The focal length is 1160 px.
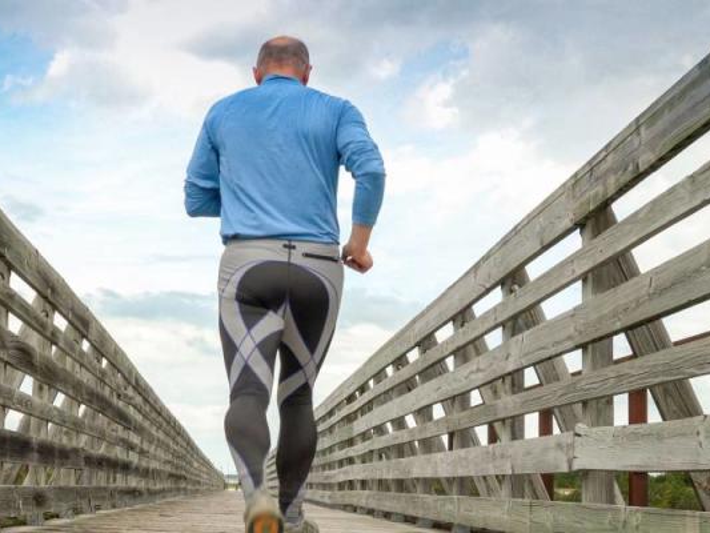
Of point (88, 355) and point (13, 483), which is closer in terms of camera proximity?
point (13, 483)

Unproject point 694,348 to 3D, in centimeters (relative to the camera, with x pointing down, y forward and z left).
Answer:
(26, 384, -109)

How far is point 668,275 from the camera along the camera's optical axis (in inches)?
159

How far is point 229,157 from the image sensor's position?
4189 mm

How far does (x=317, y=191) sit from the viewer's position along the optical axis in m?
4.11

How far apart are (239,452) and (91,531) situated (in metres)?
2.78

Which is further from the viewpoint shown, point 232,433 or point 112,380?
point 112,380

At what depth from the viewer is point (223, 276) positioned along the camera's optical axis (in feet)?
13.3

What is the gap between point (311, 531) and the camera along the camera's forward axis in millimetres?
4215

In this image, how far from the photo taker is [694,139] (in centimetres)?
404

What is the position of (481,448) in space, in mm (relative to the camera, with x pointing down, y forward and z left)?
(972, 6281, -673)

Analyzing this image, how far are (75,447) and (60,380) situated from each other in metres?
0.72

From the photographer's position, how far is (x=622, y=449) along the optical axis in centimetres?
438

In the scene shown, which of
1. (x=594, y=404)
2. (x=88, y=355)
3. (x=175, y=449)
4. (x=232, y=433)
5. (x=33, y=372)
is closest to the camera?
(x=232, y=433)

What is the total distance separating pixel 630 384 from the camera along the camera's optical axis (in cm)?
434

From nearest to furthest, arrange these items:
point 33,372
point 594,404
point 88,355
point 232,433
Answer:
point 232,433 → point 594,404 → point 33,372 → point 88,355

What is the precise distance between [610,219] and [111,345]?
19.6 ft

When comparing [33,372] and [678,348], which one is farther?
[33,372]

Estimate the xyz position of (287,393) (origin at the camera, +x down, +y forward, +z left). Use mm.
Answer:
(462, 4212, 247)

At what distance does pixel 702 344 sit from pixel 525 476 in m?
2.32

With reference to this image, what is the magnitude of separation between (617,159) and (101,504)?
5817 millimetres

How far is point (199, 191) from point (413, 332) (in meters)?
4.13

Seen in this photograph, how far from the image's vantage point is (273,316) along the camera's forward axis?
157 inches
